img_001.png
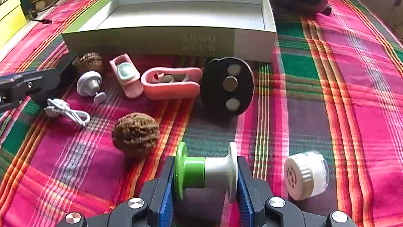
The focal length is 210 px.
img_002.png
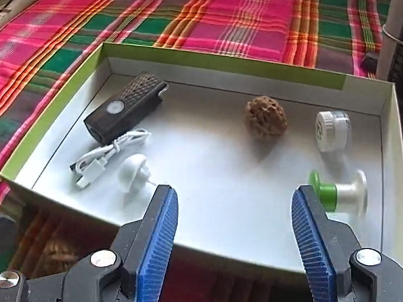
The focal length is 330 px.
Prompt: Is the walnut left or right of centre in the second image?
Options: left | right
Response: right

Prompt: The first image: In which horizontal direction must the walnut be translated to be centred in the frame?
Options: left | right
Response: right

